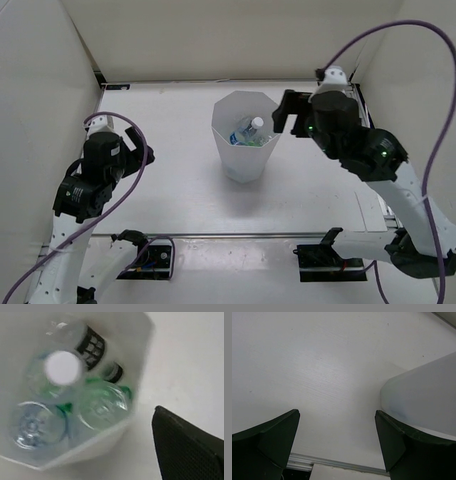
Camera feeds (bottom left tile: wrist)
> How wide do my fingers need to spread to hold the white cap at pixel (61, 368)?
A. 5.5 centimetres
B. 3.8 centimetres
B
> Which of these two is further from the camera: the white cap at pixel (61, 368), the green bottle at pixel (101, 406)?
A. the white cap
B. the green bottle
B
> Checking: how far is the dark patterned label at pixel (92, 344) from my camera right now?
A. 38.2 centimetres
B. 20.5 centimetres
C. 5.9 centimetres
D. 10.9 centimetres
A
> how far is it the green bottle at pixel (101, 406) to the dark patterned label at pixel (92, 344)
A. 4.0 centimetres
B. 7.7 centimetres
B
